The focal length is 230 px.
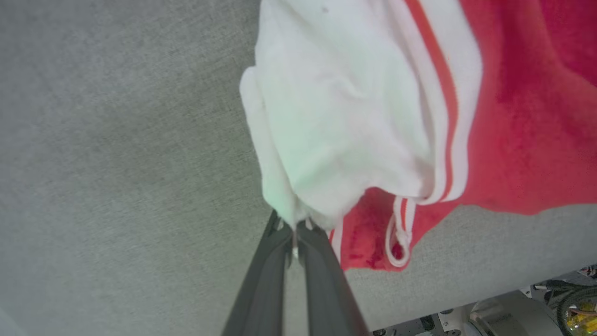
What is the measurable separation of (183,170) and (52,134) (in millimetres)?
88

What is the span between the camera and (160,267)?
15.7 cm

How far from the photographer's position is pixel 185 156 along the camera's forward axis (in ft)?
0.416

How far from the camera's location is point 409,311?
167 millimetres

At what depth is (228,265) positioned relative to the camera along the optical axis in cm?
15.2

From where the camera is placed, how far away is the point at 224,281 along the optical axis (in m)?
0.157

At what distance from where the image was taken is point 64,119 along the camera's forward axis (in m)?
0.128

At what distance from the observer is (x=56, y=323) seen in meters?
0.198

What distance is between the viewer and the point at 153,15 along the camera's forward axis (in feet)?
0.356

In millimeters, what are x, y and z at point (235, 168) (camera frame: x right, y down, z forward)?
(-35, 4, 127)

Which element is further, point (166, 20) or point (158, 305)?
point (158, 305)

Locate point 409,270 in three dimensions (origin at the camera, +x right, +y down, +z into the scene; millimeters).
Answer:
(73, 72, 147)

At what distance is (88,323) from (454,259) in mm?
302

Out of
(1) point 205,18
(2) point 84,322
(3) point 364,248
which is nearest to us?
(1) point 205,18

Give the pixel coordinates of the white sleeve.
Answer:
(336, 116)

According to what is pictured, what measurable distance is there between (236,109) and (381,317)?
18.3 cm

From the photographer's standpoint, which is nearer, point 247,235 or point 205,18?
point 205,18

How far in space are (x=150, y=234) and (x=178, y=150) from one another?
0.066 meters
